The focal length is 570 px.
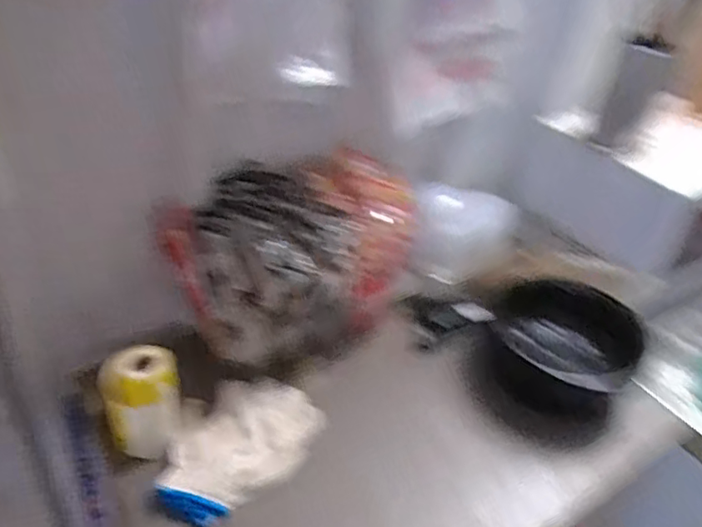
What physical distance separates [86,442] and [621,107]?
39.81 inches

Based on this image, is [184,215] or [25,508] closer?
[184,215]

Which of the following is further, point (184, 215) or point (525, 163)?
point (525, 163)

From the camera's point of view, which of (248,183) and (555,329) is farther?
(555,329)

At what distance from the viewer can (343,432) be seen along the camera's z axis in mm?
835

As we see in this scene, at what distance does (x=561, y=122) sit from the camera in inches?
38.47

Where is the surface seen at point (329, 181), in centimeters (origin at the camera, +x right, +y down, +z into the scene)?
(-3.0, -11.6, 81.1)

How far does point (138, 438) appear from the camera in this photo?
68.9 centimetres

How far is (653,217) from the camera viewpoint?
944mm

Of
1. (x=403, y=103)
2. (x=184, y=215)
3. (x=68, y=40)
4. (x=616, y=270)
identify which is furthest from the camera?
(x=616, y=270)

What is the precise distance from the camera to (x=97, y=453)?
91.7cm

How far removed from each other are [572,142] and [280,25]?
0.56 m

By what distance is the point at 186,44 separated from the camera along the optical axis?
0.82 metres

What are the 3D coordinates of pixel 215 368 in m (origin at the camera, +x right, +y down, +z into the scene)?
(-0.177, 0.136, 0.748)

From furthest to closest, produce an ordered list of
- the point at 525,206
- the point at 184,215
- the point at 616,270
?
the point at 525,206 > the point at 616,270 > the point at 184,215

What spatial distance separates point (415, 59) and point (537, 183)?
0.35 m

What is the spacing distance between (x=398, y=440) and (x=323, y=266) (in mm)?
301

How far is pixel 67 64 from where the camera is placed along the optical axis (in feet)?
2.35

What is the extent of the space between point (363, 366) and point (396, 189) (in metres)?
0.27

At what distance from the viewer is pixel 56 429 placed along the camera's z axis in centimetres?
86.7

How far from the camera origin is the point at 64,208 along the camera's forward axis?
2.389ft

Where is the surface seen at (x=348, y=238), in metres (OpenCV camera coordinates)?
(-0.004, -0.032, 0.751)

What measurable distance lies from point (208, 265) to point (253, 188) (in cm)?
12.5
